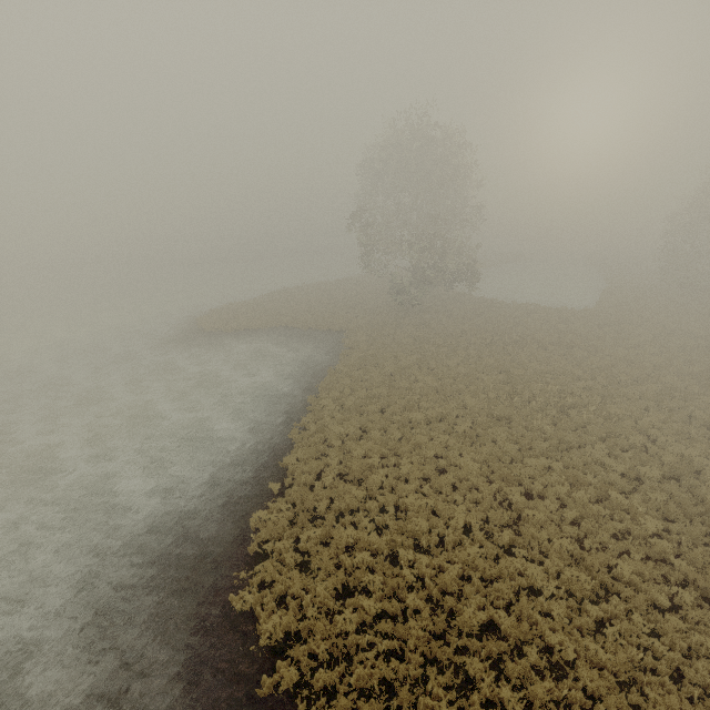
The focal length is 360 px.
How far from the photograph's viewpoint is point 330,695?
27.1 ft

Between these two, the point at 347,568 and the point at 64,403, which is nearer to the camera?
the point at 347,568

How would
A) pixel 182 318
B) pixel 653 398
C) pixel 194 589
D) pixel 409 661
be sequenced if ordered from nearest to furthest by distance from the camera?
pixel 409 661 < pixel 194 589 < pixel 653 398 < pixel 182 318

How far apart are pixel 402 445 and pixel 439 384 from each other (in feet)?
22.7

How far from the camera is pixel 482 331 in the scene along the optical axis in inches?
1184

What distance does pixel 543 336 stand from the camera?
29156 mm

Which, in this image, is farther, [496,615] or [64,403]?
[64,403]

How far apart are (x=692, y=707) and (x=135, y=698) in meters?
12.7

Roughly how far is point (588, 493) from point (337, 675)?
34.7ft

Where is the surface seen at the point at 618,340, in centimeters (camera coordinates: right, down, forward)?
(2000, -114, 2695)

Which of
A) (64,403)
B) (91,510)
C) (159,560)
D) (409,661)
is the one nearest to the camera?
(409,661)

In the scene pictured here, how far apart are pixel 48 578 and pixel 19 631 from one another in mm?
1628

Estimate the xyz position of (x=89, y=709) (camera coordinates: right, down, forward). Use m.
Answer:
(-6.22, 8.29, 8.30)

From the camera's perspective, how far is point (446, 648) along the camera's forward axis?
8797mm

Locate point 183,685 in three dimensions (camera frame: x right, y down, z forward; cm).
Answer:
(-416, 801, 862)

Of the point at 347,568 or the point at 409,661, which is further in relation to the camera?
the point at 347,568

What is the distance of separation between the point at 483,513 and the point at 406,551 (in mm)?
3415

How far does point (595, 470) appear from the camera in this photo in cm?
1437

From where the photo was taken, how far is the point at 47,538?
12.9m

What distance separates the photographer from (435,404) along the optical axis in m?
20.1
